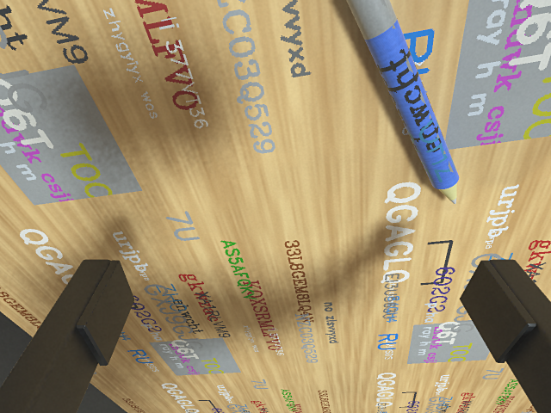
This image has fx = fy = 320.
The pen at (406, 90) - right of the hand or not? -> yes
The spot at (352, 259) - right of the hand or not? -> yes
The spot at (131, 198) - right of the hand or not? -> no
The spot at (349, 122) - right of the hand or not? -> yes
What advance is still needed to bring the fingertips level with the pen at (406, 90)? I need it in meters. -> Around 0.029 m forward.
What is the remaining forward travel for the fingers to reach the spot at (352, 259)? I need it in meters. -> 0.042 m along the approach axis.
